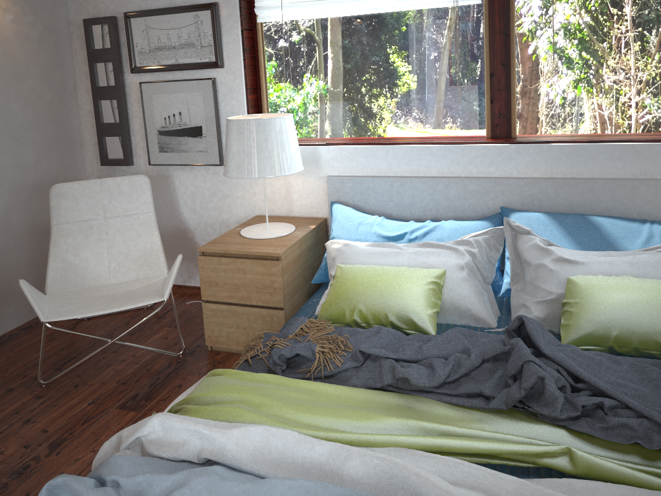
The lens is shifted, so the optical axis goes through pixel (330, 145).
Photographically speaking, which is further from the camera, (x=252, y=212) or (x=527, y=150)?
(x=252, y=212)

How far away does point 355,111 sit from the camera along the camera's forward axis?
3.10 metres

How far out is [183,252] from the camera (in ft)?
11.3

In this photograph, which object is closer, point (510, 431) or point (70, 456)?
point (510, 431)

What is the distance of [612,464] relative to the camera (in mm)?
1284

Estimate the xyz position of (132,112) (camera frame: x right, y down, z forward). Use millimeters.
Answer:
(-1203, -205, 3424)

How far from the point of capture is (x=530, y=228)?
251 cm

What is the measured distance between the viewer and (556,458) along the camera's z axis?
4.38 feet

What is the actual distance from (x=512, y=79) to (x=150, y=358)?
7.23 feet

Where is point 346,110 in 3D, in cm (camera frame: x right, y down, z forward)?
(9, -19, 311)

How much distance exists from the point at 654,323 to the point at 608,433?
2.02 ft

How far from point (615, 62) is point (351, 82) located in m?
1.30

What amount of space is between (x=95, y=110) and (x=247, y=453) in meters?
2.59

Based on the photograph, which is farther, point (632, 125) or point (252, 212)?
point (252, 212)

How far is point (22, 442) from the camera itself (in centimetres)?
209

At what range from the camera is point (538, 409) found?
1.44 m

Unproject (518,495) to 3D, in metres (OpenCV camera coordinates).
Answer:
(0.41, 0.77, 1.25)

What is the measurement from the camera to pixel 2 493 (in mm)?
1831

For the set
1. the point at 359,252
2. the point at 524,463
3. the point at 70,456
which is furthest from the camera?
the point at 359,252

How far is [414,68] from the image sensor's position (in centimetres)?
296

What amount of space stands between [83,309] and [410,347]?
157cm

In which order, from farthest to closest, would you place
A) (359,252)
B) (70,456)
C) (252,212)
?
(252,212), (359,252), (70,456)

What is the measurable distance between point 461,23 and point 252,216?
1.57m
